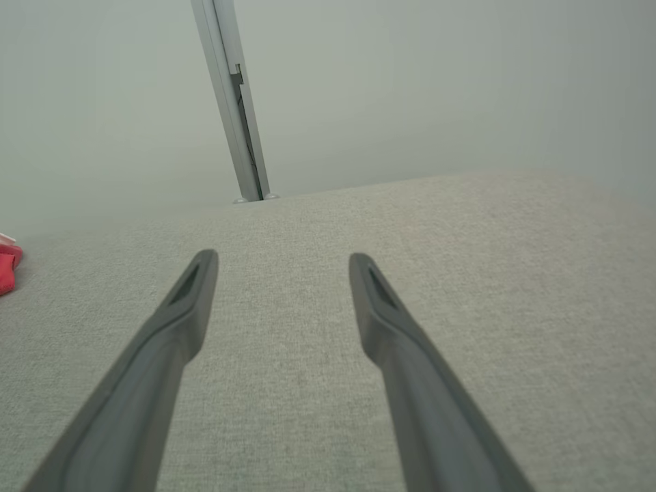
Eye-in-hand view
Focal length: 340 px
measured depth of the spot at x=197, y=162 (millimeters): 645
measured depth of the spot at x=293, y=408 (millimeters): 174
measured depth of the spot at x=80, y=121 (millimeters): 582
